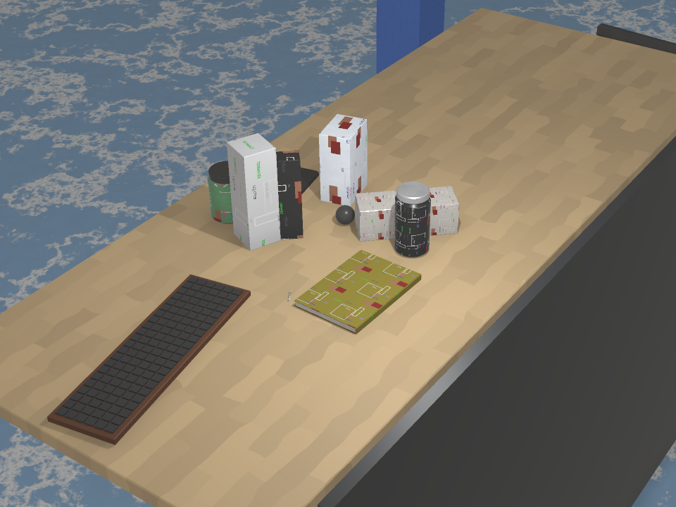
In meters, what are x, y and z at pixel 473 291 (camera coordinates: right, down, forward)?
(0.251, 0.071, 2.081)

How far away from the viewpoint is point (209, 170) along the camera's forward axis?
7.388ft

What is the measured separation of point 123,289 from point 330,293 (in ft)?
1.281

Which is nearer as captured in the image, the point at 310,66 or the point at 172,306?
the point at 172,306

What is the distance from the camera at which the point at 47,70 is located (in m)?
5.111

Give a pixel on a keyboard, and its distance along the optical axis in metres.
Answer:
[148, 360], 1.904 metres

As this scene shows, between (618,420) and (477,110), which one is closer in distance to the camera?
(618,420)

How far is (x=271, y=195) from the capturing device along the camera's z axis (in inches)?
85.27

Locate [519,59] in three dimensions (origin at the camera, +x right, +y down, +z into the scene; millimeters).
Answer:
(472, -505, 2926)

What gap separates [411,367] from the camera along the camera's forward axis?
1.905 m

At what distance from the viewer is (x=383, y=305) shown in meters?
2.030

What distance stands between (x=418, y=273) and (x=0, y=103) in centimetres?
323.8

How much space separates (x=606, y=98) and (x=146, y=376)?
1.421 m

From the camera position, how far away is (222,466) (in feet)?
5.633

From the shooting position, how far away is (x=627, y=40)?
3256 mm

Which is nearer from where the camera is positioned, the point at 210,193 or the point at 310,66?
the point at 210,193

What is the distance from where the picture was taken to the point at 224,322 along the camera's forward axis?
200.8cm
